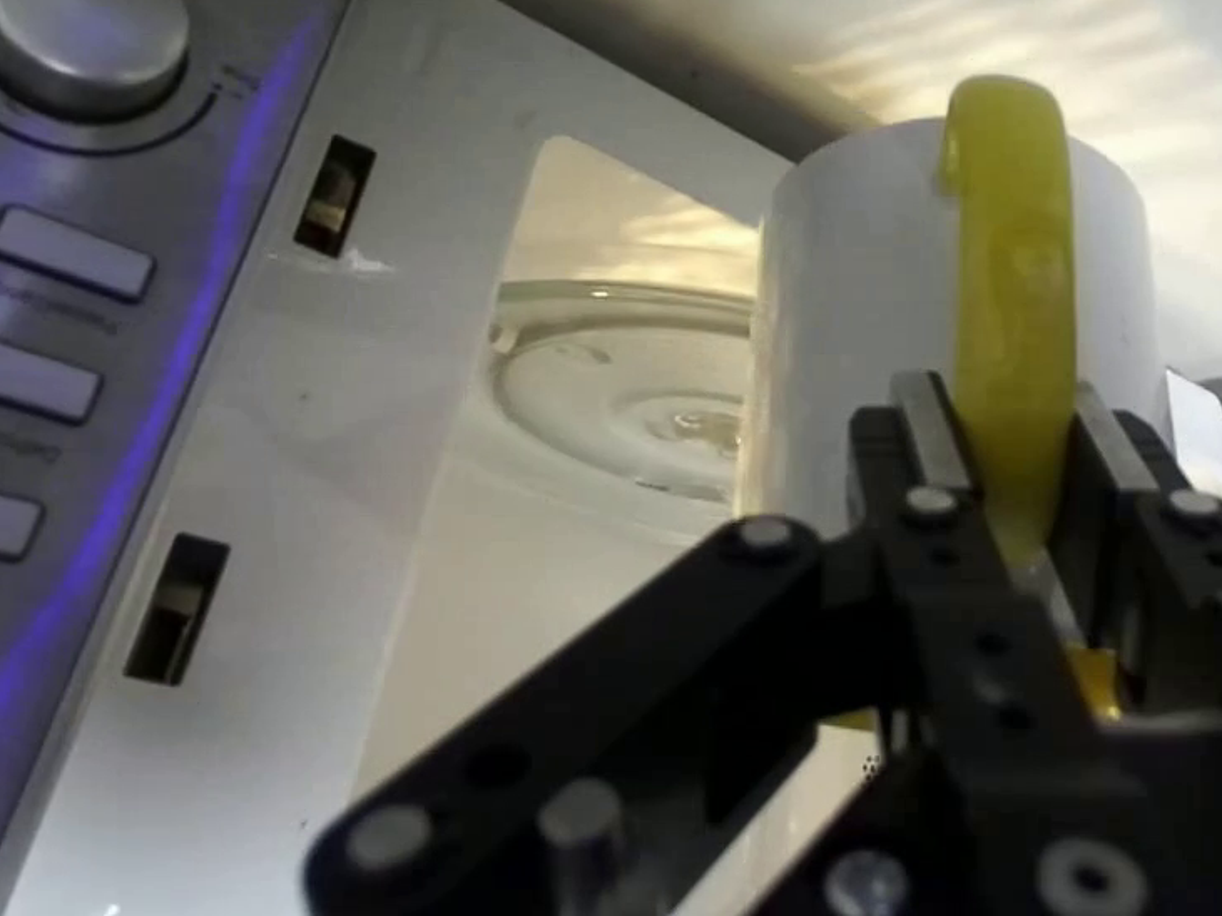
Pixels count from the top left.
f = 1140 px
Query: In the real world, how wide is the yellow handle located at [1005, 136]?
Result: 16 mm
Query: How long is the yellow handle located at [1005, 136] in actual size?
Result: 73 mm
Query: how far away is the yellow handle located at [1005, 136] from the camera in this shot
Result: 170 mm
